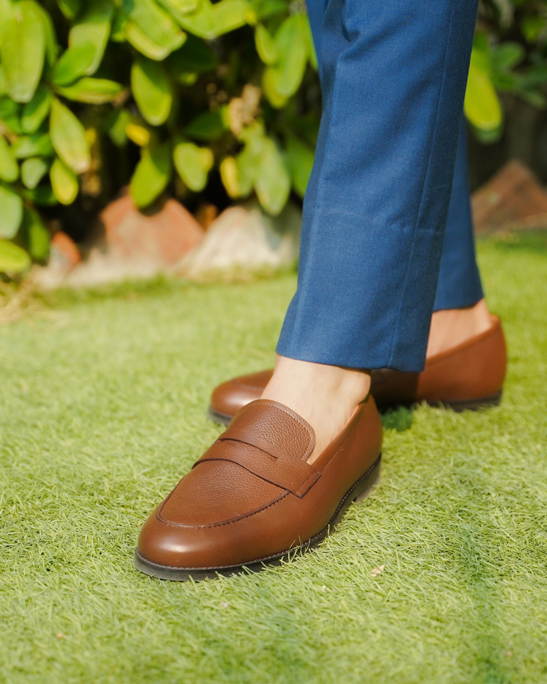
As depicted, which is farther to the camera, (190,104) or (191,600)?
(190,104)

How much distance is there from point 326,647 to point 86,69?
4.58 ft

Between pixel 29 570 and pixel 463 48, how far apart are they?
2.29ft

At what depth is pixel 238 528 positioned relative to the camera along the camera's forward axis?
67 cm

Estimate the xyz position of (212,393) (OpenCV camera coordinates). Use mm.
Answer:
(-94, 79, 1068)

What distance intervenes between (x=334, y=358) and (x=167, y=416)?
0.41 metres

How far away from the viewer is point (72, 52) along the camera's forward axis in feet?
5.11

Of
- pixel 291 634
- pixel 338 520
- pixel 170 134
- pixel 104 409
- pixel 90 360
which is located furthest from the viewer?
pixel 170 134

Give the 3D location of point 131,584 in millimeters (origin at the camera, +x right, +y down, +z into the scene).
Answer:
(-134, 228, 658)

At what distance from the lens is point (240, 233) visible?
2072 mm

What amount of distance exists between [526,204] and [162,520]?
2.26m

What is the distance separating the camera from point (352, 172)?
2.37 ft

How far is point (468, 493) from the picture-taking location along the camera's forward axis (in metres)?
0.81

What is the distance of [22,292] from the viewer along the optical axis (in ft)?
5.77

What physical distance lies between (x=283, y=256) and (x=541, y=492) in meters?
1.40

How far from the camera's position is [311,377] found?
75cm

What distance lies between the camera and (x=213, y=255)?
81.1 inches

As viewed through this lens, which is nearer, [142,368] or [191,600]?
[191,600]

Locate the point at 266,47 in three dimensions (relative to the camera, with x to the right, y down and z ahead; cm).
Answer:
(-2, -76, 176)

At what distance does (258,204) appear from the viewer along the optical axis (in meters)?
2.08

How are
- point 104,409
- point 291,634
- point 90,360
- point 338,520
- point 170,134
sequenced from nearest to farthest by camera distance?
1. point 291,634
2. point 338,520
3. point 104,409
4. point 90,360
5. point 170,134

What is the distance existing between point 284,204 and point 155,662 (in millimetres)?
1638

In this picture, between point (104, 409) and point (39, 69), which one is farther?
point (39, 69)
